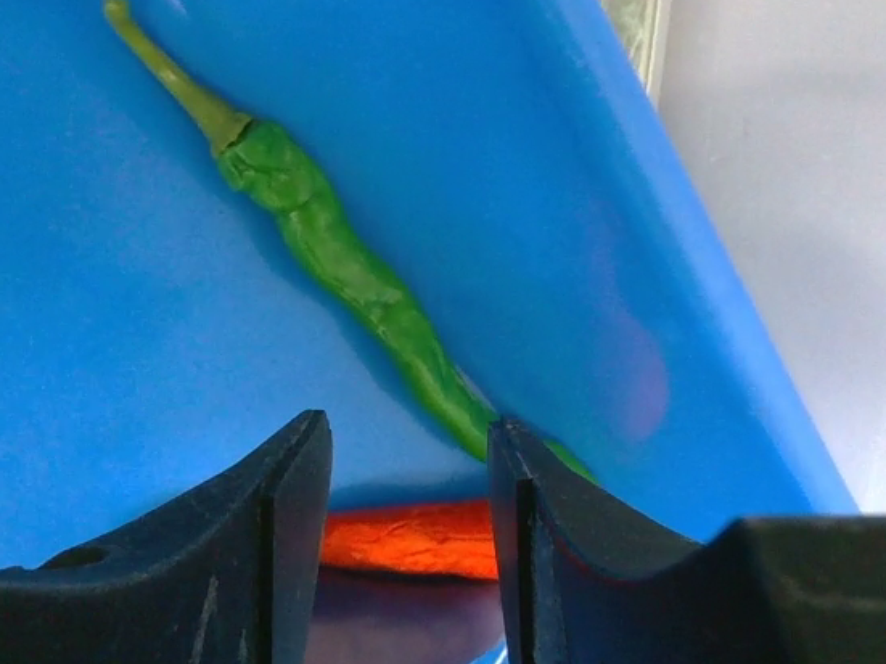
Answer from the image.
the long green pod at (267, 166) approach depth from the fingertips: 8.9 cm
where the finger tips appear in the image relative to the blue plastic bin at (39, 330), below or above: below
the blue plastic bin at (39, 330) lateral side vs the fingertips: left
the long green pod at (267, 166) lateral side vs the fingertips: left
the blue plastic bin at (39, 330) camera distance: 19.5 cm
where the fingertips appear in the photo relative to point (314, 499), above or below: above
